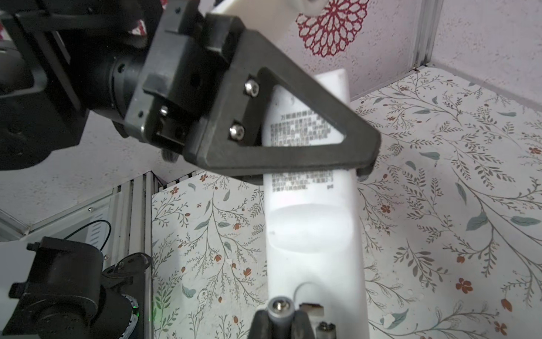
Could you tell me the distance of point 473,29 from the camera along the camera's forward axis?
520 mm

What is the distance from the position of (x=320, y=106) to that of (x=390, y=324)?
0.890ft

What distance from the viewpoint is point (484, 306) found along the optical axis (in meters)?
0.26

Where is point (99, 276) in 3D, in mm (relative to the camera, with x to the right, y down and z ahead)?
(-199, 117, 292)

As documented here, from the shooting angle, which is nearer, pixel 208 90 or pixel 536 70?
pixel 208 90

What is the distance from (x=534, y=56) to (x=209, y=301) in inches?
26.59

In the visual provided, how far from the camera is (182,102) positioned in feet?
0.37

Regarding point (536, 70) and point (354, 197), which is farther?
point (536, 70)

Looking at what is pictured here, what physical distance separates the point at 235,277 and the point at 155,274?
0.449 feet

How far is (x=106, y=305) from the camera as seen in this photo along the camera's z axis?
1.006 ft

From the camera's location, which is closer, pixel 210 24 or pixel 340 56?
pixel 210 24

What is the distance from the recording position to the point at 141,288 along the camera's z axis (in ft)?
1.23

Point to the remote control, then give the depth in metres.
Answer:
(313, 237), 0.118 metres

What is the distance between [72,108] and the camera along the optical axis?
0.523 feet

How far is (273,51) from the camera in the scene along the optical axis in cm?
11.9

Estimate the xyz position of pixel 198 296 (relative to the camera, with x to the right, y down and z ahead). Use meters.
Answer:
(-0.103, 0.170, 0.352)

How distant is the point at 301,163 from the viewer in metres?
0.12

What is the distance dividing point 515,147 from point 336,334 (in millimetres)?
462

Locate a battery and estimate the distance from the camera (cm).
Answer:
(280, 310), 8.6 cm
